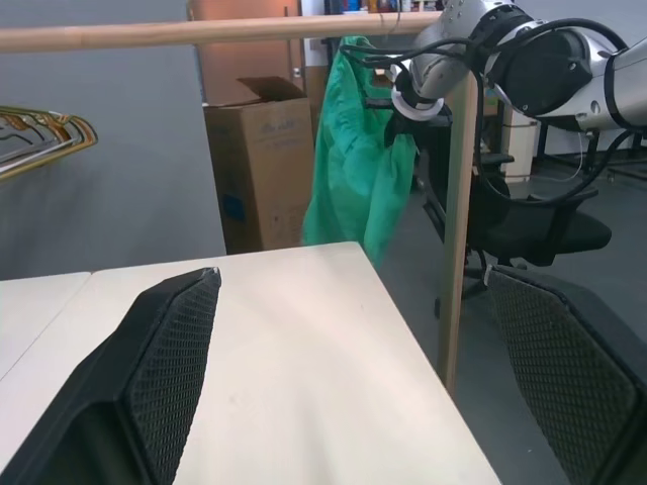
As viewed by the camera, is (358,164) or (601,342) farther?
(358,164)

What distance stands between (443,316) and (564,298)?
775 mm

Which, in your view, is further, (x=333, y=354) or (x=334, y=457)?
(x=333, y=354)

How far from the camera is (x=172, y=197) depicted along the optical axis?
0.81 m

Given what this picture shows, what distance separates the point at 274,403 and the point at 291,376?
3.3 cm

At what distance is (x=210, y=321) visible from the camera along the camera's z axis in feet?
0.33

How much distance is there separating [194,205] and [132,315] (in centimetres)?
80.0

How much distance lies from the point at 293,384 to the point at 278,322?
99mm

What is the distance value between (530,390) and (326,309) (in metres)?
0.34

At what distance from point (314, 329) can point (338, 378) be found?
76mm

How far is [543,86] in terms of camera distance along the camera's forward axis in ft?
1.01

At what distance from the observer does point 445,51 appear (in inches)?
15.09

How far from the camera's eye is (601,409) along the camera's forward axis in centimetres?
6.3

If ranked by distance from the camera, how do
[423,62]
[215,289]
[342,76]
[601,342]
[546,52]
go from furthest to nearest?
1. [342,76]
2. [423,62]
3. [546,52]
4. [215,289]
5. [601,342]

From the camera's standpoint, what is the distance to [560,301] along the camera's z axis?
74mm

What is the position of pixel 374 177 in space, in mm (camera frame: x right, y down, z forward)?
(83, -103, 615)

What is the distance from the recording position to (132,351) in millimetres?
63

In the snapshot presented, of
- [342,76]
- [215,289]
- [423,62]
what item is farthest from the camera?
[342,76]

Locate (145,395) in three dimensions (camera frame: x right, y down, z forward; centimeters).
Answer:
(-2.8, 2.4, 6.2)

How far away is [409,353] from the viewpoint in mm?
345

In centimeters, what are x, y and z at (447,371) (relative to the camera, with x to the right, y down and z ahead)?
(26.8, 27.0, 83.3)

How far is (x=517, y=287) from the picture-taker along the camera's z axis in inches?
3.54

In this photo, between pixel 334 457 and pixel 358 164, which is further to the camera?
pixel 358 164
